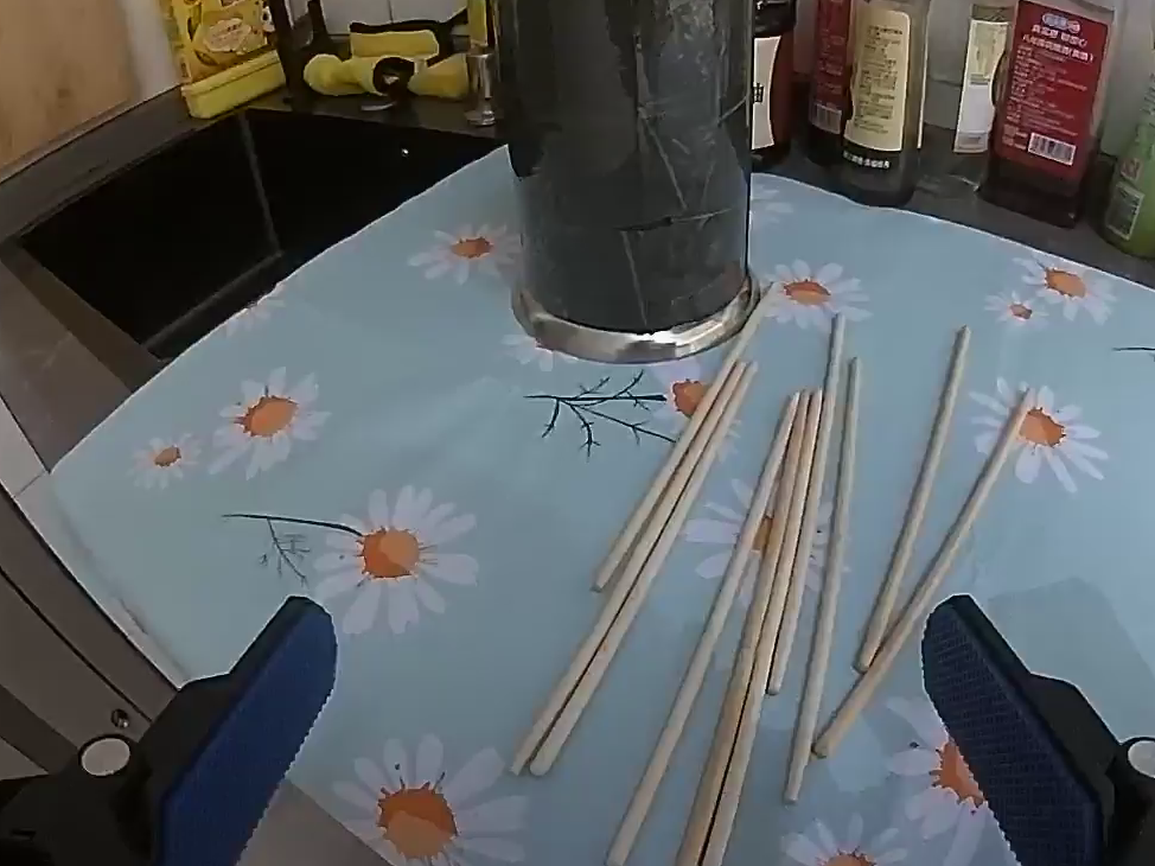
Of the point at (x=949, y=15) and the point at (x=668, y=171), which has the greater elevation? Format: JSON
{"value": "point at (x=949, y=15)"}

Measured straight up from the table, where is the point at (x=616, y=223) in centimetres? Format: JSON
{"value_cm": 6}

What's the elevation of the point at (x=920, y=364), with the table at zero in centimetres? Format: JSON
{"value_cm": 0}

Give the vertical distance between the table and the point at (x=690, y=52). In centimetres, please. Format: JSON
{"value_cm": 13}

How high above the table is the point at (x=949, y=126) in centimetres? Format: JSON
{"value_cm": 5}

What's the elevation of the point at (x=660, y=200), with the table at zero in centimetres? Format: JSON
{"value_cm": 7}

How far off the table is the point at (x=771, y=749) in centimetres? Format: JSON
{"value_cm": 0}

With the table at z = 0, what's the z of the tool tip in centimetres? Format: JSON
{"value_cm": 9}

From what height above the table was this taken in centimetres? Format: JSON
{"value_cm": 20}

